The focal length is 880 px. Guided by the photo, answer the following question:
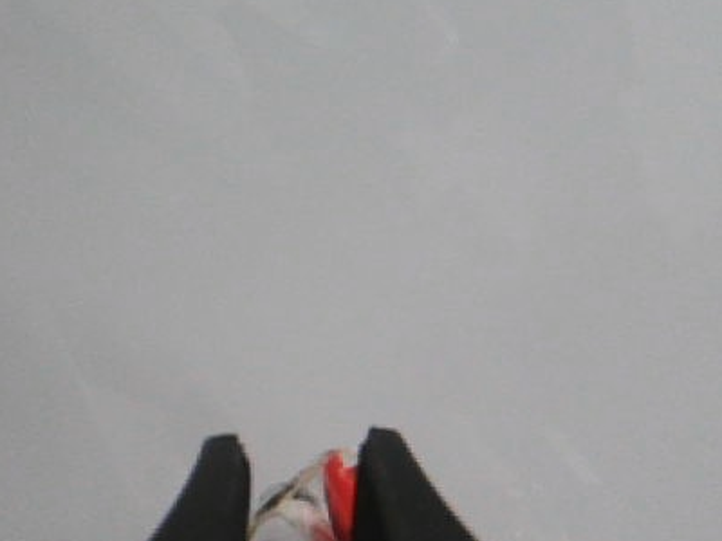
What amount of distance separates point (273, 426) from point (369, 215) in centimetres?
6.5

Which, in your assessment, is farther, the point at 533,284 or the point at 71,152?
the point at 71,152

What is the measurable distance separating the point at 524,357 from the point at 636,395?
0.090ft

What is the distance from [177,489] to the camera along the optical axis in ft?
0.821

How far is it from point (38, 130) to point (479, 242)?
0.554 feet

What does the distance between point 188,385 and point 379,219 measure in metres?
0.074

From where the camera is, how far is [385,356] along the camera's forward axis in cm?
23.6

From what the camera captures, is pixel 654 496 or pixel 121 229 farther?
pixel 121 229

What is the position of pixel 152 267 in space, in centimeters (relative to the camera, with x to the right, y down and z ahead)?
(-6.5, -0.1, 27.3)

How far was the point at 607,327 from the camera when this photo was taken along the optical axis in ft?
0.722

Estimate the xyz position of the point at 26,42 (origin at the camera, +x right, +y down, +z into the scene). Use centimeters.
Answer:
(-12.6, -8.6, 32.6)

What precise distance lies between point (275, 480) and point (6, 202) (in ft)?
0.474

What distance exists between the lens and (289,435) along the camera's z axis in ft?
0.795

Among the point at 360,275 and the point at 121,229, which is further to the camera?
the point at 121,229

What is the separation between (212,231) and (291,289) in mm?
35

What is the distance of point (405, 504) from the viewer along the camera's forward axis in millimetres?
93

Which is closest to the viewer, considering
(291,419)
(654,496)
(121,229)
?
(654,496)

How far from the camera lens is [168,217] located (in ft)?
0.906

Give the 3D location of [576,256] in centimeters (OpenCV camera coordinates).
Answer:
(5.4, -0.3, 22.6)

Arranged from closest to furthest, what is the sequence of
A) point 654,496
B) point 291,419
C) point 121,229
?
point 654,496
point 291,419
point 121,229

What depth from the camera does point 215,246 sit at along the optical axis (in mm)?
266

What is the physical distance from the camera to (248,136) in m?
0.273

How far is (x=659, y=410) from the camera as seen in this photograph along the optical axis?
0.697ft
